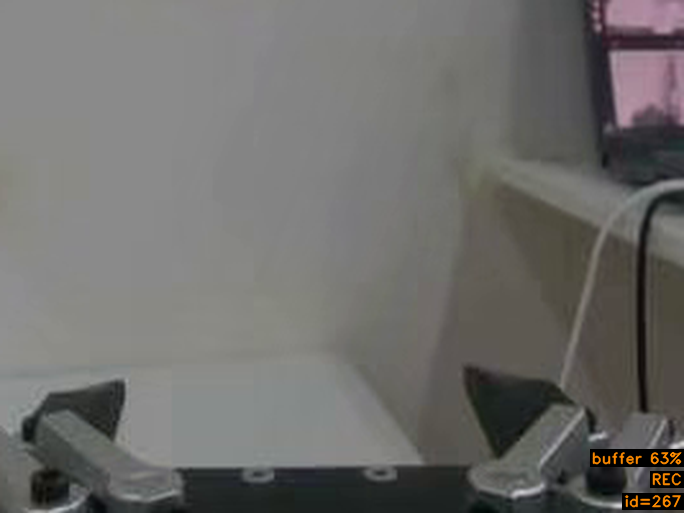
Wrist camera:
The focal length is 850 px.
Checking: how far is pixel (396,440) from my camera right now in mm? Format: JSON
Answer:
{"result_mm": 574}
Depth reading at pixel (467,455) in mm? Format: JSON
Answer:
{"result_mm": 792}
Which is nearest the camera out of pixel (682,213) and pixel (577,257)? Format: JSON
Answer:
{"result": "pixel (682,213)"}
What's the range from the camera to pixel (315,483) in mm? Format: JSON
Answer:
{"result_mm": 163}
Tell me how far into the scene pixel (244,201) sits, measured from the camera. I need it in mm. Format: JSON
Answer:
{"result_mm": 660}
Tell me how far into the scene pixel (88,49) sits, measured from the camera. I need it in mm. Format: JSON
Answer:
{"result_mm": 590}
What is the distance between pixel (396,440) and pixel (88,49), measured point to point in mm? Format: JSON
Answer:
{"result_mm": 347}
